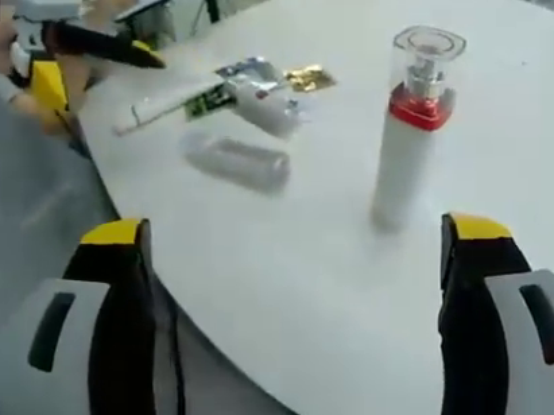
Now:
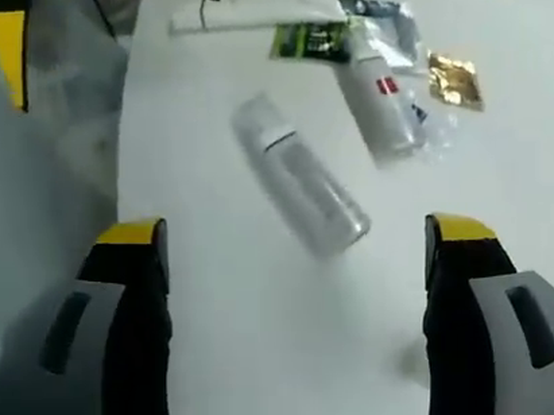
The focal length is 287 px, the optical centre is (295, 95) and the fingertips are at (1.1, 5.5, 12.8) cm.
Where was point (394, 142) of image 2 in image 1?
[283, 123]
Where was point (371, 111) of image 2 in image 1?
[262, 114]
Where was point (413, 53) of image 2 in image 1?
[275, 79]
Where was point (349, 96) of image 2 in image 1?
[245, 116]
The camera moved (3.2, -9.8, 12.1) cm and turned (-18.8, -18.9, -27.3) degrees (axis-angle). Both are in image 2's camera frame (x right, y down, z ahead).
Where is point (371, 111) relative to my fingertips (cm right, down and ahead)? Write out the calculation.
Same point in image 1: (262, 114)
Lens distortion: small
Without the rotation = (262, 114) rotated by (18.8, 18.9, 27.3) degrees = (374, 25)
Parallax in y = 25 - 111 = -86 px
Pixels from centre = 25 - 95 = -70 px
Depth = (focal length × move down - pixels from centre × move ahead) / parallax = (287 × (-9.8) - (-70) × 12.1) / (-86) = (-2812.6 - (-847)) / (-86) = -1965.6 / (-86) = 22.9 cm
Right of the camera ≈ 6.2 cm
Down from the camera ≈ 1.3 cm
Offset = (right, down, depth) - fingertips = (6.2, 1.3, 22.9) - (1.1, 5.5, 12.8) = (5.1, -4.2, 10.1) cm
Between the fingers? no
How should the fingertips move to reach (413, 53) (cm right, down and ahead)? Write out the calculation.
Same point in image 1: (275, 79)
Lens distortion: small
Without the rotation = (275, 79) rotated by (18.8, 18.9, 27.3) degrees = (406, -5)
Parallax in y = -5 - 53 = -58 px
Pixels from centre = -5 - 95 = -100 px
Depth = (focal length × move down - pixels from centre × move ahead) / parallax = (287 × (-9.8) - (-100) × 12.1) / (-58) = (-2812.6 - (-1210)) / (-58) = -1602.6 / (-58) = 27.6 cm
Right of the camera ≈ 12.1 cm
Down from the camera ≈ -4.4 cm
Offset = (right, down, depth) - fingertips = (12.1, -4.4, 27.6) - (1.1, 5.5, 12.8) = (11.0, -9.9, 14.8) cm
Between the fingers? no
